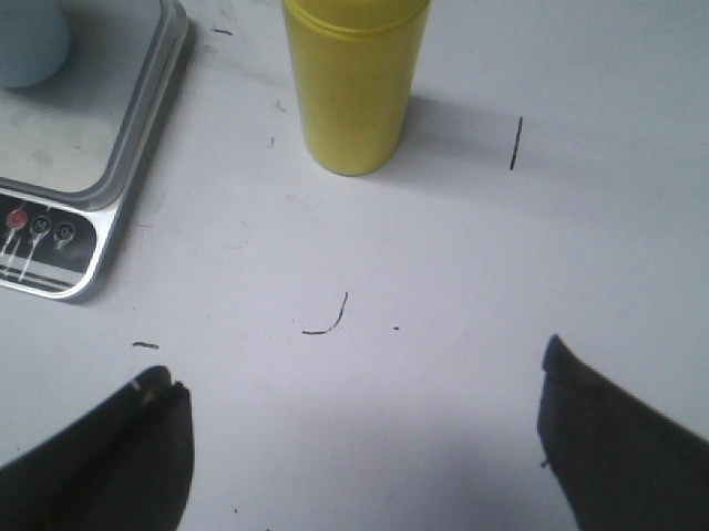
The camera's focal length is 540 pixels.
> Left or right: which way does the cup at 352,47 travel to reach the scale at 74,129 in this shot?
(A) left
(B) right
A
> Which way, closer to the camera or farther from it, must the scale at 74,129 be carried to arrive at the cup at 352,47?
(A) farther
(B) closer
B
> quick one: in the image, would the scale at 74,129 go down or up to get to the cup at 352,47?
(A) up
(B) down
A
